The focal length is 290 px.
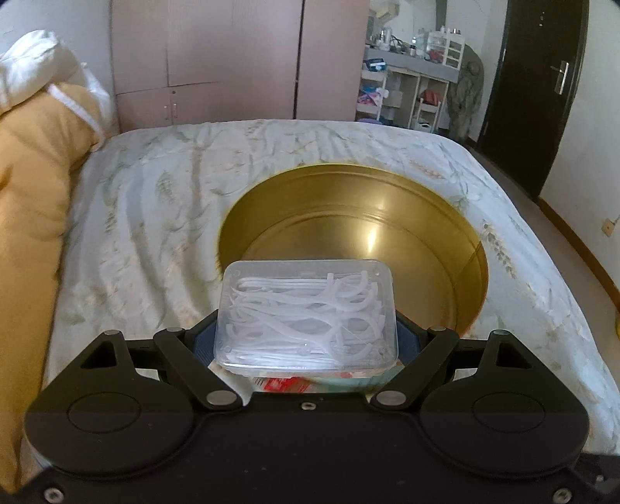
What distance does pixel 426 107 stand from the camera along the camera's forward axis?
2003 mm

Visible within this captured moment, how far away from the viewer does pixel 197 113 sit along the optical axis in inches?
63.25

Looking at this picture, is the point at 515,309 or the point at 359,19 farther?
the point at 359,19

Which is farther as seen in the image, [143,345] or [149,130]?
[149,130]

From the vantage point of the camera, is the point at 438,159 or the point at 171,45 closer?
the point at 438,159

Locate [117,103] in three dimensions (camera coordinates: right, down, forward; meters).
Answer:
(-1.272, -0.940, 1.433)

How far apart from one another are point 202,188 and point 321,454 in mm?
421

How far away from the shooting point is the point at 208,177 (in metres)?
0.431

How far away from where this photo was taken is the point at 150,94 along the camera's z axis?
1.459 metres

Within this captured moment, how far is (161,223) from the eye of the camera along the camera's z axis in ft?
1.160

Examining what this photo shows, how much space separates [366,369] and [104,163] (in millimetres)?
579

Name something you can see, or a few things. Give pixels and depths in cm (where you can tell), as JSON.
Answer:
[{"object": "round tin", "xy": [477, 271], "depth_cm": 26.6}, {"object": "yellow duvet", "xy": [31, 217]}]

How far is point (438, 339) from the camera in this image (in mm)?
88

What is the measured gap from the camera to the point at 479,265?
26.4 centimetres

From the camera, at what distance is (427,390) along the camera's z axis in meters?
0.065

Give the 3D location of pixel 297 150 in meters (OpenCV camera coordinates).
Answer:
(-0.021, -0.169, 0.498)

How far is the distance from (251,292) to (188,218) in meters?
0.279

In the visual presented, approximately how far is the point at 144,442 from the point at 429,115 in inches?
100.12
